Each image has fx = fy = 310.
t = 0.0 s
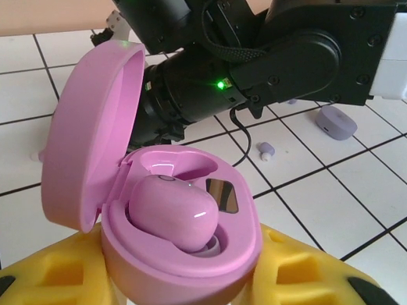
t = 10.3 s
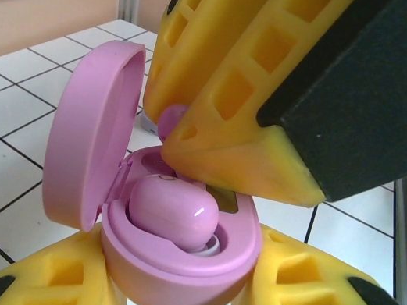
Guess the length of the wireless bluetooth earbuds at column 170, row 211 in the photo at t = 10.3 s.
~2.1 cm.

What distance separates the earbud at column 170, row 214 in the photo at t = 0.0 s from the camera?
~6.6 cm.

